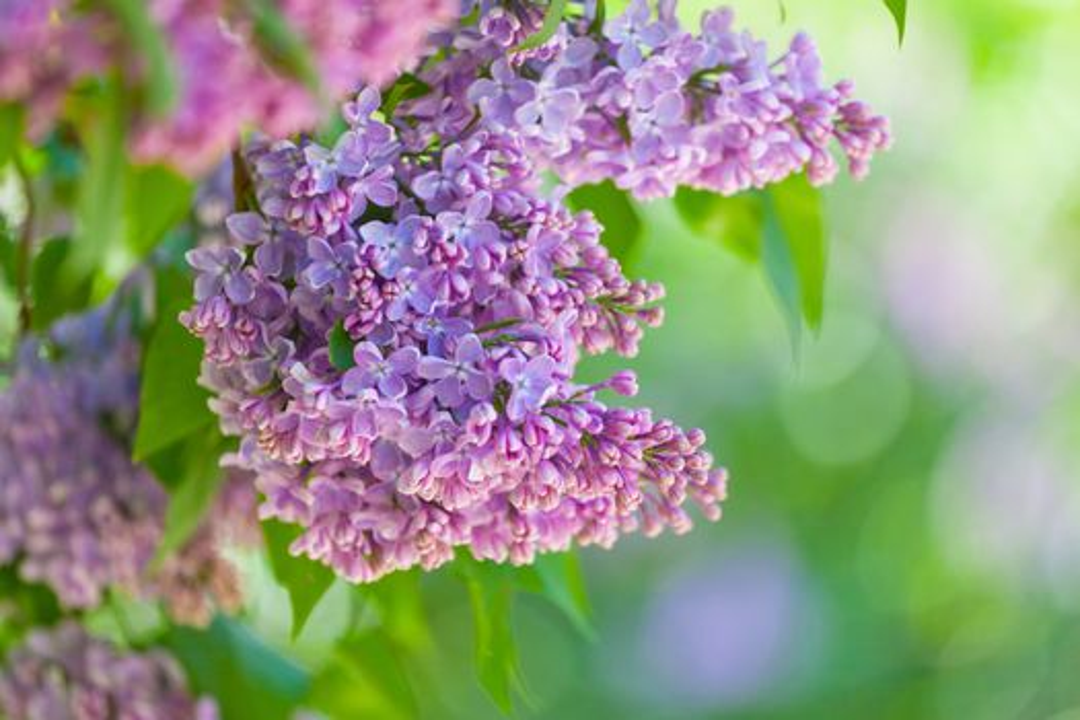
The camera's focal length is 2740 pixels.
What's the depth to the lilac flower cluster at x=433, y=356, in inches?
Approx. 26.3 in
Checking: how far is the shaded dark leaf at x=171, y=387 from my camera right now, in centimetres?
Approx. 75.5 cm
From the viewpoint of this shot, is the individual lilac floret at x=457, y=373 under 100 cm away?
Yes
